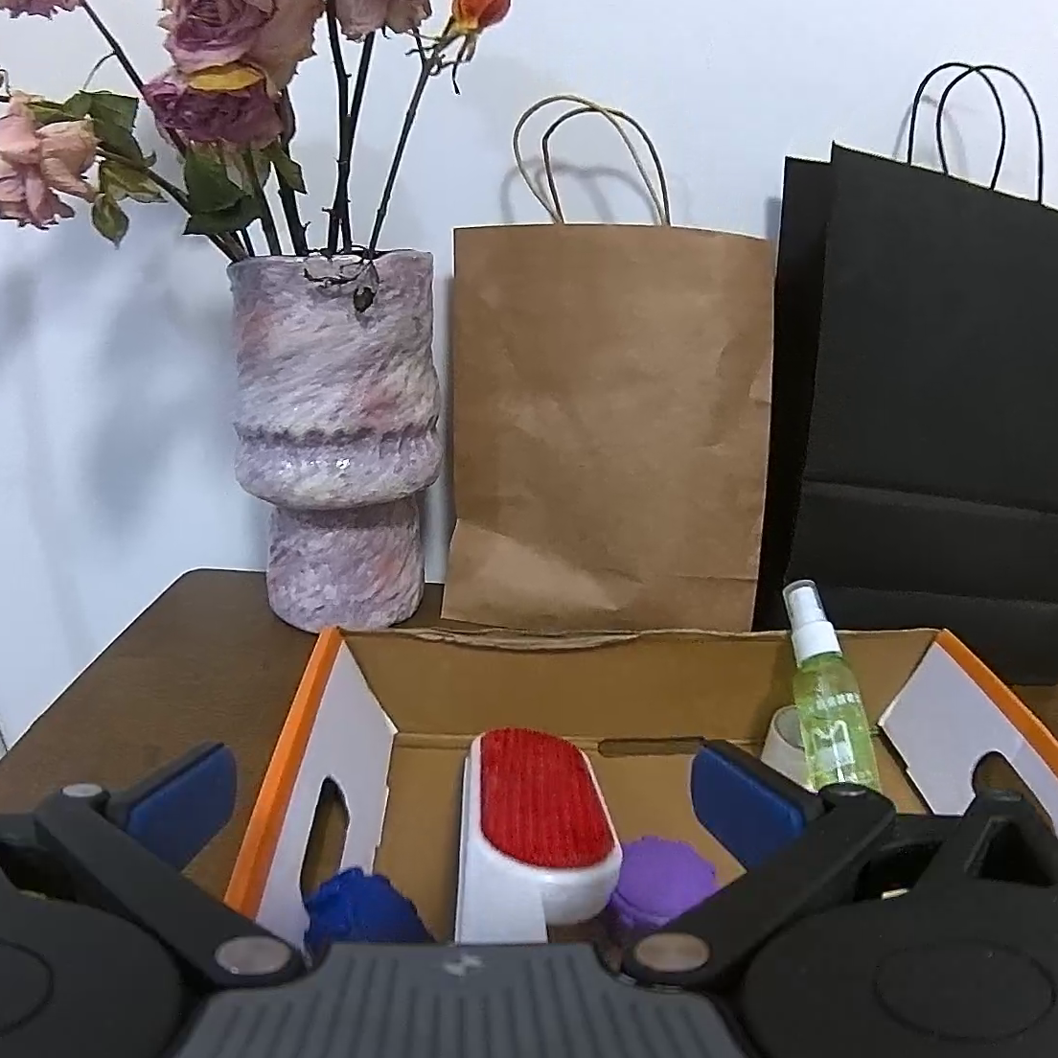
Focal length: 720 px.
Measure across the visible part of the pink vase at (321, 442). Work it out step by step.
True size ≈ 12.3 cm
Edge pixels: (239, 446), (439, 438)
Size in the image = √((439 − 239)² + (446 − 438)²) = 200 px
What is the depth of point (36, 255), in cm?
49.5
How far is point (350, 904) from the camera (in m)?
0.214
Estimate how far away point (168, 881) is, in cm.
7.1
